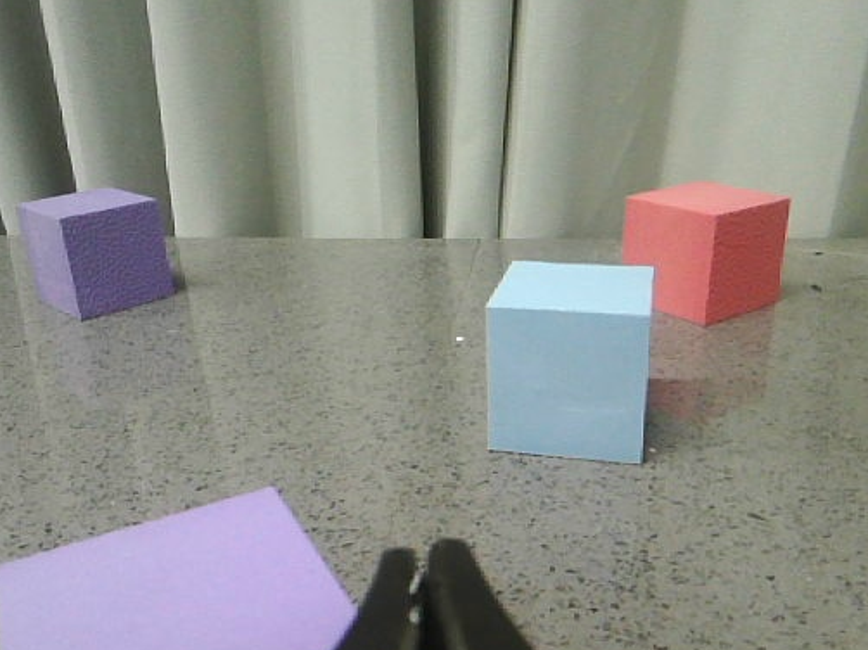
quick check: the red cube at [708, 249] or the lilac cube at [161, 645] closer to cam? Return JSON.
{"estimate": "lilac cube"}
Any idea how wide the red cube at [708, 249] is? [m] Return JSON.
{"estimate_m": 0.08}
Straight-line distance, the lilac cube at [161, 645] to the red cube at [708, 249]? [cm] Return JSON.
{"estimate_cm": 36}
